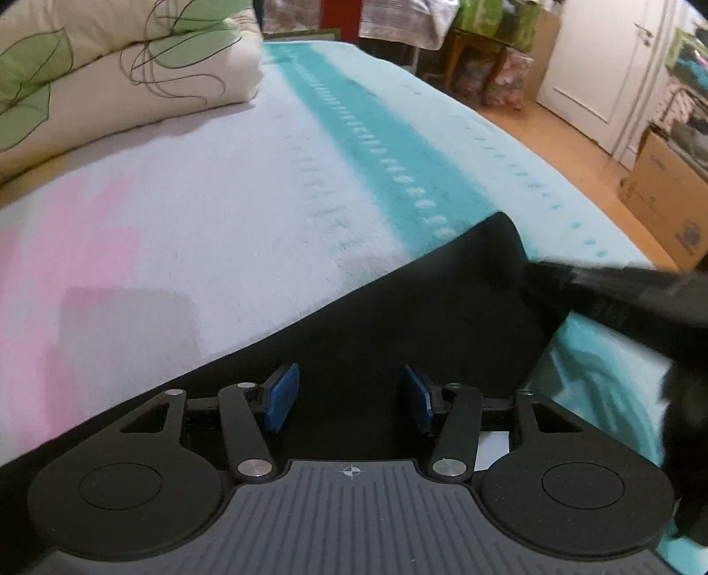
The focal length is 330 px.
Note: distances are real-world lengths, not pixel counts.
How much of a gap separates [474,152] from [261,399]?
0.324 meters

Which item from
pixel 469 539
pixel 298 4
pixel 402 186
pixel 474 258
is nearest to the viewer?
pixel 469 539

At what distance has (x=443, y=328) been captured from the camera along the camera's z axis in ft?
0.506

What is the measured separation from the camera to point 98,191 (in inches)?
8.99

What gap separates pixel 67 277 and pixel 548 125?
7.213 ft

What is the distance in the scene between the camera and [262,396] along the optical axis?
9.5cm

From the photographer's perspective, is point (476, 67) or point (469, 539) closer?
point (469, 539)

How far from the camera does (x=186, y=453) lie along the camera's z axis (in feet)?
0.192

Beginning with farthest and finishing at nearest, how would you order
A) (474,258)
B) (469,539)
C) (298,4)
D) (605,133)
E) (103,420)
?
(605,133), (298,4), (474,258), (103,420), (469,539)

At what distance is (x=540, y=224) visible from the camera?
0.247 metres

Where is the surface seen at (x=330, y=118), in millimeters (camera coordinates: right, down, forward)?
(-21, -183, 332)

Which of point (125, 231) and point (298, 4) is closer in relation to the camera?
point (125, 231)

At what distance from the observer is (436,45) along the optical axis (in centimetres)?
106.7

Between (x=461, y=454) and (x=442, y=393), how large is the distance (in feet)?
0.124

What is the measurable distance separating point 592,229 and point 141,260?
1.258 ft

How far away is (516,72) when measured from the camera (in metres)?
1.351

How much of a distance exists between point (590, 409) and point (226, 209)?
0.890 ft

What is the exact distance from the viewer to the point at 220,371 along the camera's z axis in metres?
0.132

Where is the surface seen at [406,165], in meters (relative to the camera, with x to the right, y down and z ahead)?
(0.051, -0.105, 0.277)

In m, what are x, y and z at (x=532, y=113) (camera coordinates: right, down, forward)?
(1.171, -1.089, 1.661)

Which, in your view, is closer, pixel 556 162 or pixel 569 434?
pixel 569 434

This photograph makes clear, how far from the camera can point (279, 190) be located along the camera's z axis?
0.238 m

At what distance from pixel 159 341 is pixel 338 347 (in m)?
0.095
